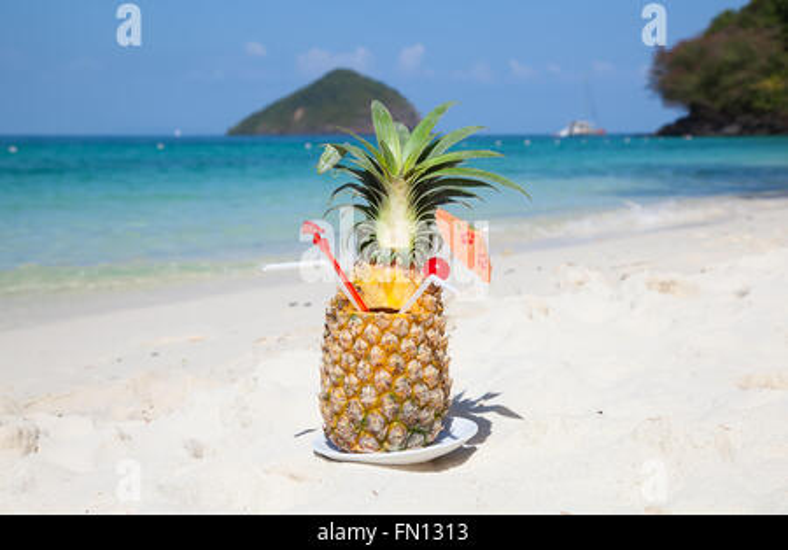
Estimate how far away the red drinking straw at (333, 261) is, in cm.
257.8
